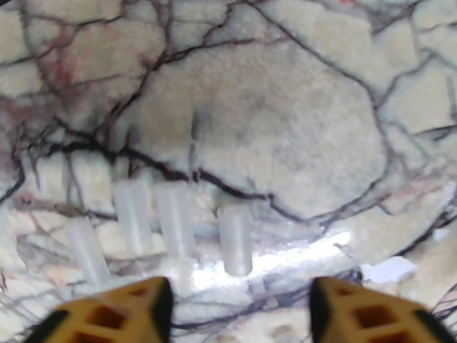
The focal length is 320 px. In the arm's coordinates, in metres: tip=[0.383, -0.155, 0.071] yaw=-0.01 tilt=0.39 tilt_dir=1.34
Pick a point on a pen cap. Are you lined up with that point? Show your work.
Pen cap: at (172, 197)
Where the gripper would land: (213, 214)
Error right in the image ≈ -0.020 m
Error up in the image ≈ 0.009 m
Image right, in the arm's axes = (cos(yaw), sin(yaw)) = (cos(-0.01), sin(-0.01)) = (1.000, -0.010)
Image up, in the arm's axes = (-sin(yaw), cos(yaw)) = (0.010, 1.000)
Move = error right · image right + error up · image up = -0.020 · (1.000, -0.010) + 0.009 · (0.010, 1.000) = (-0.020, 0.009) m
Goal = tip + move = (0.383, -0.155) + (-0.020, 0.009) = (0.363, -0.146) m
Length of the move = √((-0.020)² + 0.009²) = 0.022 m
Lined up (within 0.02 m)? 0.022 ≥ 0.02, so no
